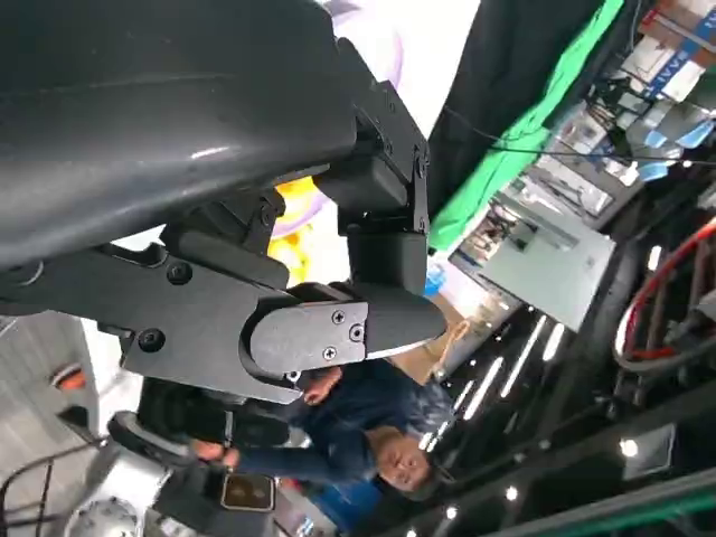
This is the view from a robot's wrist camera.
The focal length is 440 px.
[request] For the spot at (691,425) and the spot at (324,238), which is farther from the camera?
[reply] the spot at (691,425)
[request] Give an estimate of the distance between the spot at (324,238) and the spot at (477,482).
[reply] 4.32 m
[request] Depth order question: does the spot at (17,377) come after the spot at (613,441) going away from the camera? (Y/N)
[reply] N
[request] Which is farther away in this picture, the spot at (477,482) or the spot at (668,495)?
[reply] the spot at (477,482)
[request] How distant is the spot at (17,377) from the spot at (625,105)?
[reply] 1.95 m
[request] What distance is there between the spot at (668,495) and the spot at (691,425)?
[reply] 0.59 m
